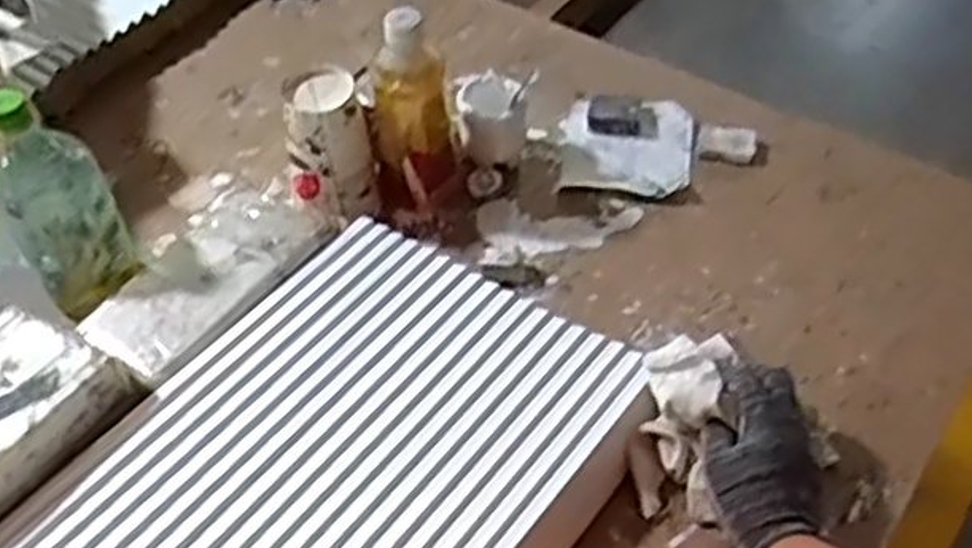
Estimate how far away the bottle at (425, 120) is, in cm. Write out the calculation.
Edges: (400, 6), (432, 232)
Real size ~ 19.7 cm
Apparent size = sqrt((432 - 400)**2 + (232 - 6)**2) = 228 px
Focal length ~ 1030 px
Distance = focal length * real size / apparent size = 1030 * 19.7 / 228 = 89.0 cm
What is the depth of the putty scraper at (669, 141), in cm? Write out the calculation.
Edges: (558, 139), (756, 157)
Real size ~ 18.4 cm
Apparent size = sqrt((756 - 558)**2 + (157 - 139)**2) = 199 px
Distance = focal length * real size / apparent size = 1030 * 18.4 / 199 = 95.2 cm
